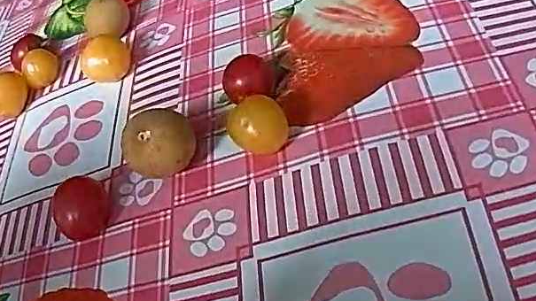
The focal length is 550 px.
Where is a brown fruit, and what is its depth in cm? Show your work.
Position in the image: (159, 142)
Endpoints: (159, 108), (159, 178)
Size in the image = 178 - 108 = 70 px
True size ≈ 2.5 cm
Depth = focal length * true size / size in the image = 550 * 2.5 / 70 = 19.6 cm
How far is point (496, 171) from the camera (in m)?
0.16
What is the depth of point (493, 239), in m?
0.15
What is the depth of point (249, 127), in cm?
17.9
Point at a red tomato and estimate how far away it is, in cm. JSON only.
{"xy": [81, 208], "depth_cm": 18.0}
